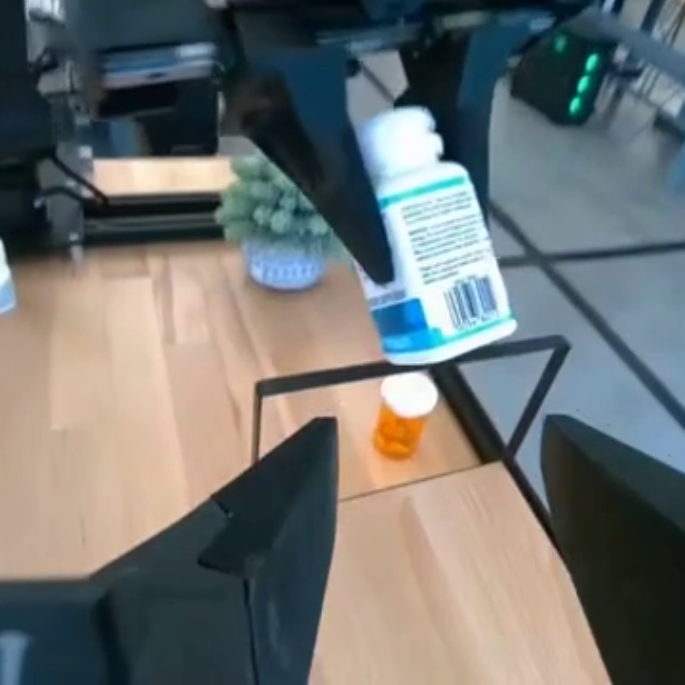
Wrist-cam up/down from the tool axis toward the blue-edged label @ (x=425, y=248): up
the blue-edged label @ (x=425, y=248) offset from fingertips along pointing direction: 10.5 cm
